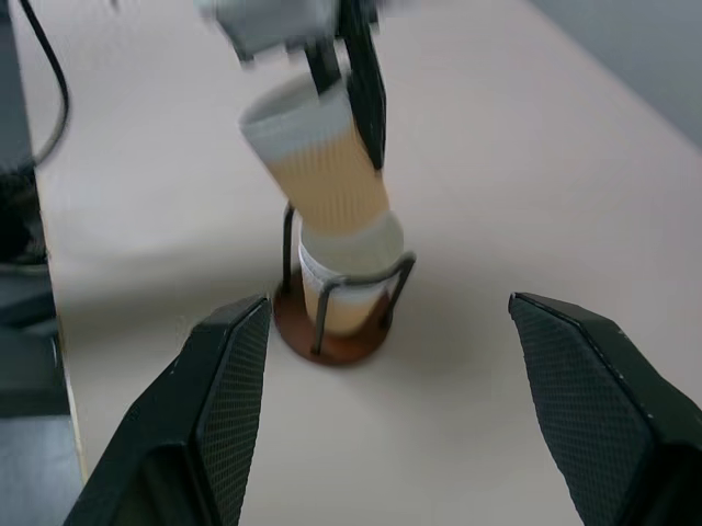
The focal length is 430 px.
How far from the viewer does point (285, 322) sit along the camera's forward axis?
37.6 cm

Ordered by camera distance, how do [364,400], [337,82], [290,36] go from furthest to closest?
[364,400] → [337,82] → [290,36]

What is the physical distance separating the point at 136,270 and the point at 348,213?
0.773ft

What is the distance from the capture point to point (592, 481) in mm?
71

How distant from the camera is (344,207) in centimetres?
25.8

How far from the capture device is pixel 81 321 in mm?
363

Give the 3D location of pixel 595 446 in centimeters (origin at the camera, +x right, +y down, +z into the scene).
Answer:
(4.0, 3.0, 7.0)

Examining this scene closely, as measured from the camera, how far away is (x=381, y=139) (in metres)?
0.240

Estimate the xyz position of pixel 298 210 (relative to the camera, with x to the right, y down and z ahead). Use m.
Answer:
(-0.028, -0.031, 0.264)

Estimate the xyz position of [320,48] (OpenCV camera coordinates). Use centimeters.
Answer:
(-1.2, -10.6, 21.4)

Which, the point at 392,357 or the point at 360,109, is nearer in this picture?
the point at 360,109

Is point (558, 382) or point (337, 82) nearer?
point (558, 382)

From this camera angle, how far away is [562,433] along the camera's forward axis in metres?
0.080

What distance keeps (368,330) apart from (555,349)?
0.304 meters

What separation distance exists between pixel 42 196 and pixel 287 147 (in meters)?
0.333

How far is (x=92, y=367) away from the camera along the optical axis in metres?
0.346

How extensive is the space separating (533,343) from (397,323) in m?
0.306

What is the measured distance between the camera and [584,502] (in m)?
0.073

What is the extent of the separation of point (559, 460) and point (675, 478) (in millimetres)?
24

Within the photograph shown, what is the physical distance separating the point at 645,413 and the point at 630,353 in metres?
0.013

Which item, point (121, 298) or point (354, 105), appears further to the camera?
point (121, 298)

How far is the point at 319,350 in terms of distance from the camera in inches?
14.27

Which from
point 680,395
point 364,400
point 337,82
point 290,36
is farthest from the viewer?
point 364,400
